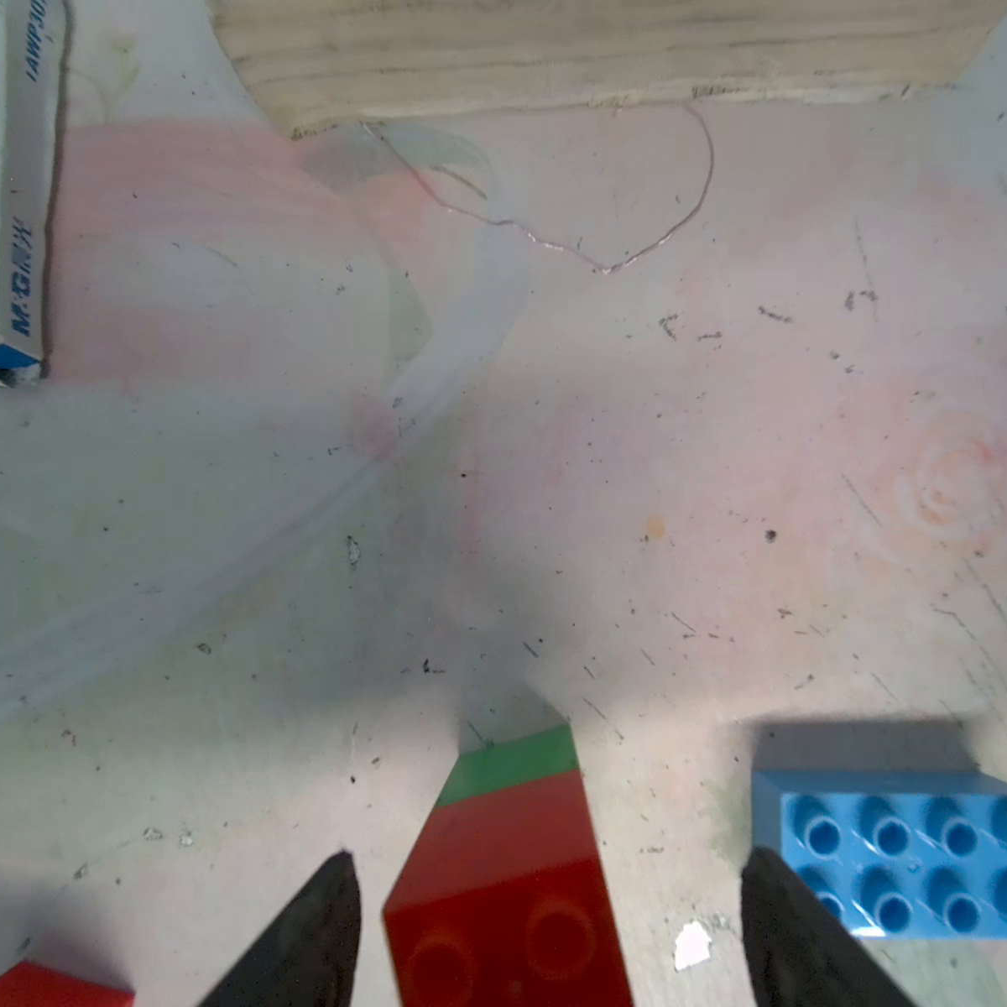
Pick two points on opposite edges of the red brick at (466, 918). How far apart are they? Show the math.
True size ≈ 3.0 cm
Endpoints: (388, 936), (605, 887)
Size in pixels = √((605 - 388)² + (936 - 887)²) = 222 px
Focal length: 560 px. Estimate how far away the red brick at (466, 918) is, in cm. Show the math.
Depth = focal length × true size / size in pixels = 560 × 3.0 / 222 = 7.6 cm
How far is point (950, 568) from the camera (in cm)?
15.6
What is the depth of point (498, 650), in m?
0.15
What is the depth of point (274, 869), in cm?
15.1
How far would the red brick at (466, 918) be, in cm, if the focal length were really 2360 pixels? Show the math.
Depth = focal length × true size / size in pixels = 2360 × 3.0 / 222 = 31.9 cm
